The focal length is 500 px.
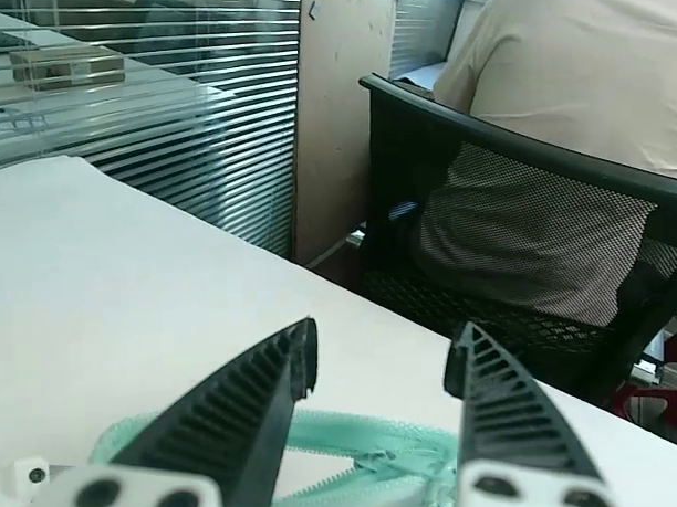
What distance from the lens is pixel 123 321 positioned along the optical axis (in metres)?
0.484

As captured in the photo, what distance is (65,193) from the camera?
0.674 m

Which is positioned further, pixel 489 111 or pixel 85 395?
pixel 489 111

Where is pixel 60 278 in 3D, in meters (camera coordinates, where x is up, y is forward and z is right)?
(-0.026, 0.521, -0.287)

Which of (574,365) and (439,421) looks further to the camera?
(574,365)

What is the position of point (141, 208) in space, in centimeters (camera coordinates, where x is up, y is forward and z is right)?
(6.0, 66.2, -26.0)

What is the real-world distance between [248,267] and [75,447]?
0.887ft

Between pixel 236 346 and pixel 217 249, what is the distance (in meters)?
0.162

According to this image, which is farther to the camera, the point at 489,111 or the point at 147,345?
the point at 489,111

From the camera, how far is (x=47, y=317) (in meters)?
0.471

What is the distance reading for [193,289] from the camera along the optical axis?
1.773 feet

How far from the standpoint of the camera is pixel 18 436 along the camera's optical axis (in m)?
0.366

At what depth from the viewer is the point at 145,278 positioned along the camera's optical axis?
543mm

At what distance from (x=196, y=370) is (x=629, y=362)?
614 millimetres

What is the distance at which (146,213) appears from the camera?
653mm

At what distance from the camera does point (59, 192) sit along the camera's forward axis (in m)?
0.675

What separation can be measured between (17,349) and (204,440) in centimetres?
42.9

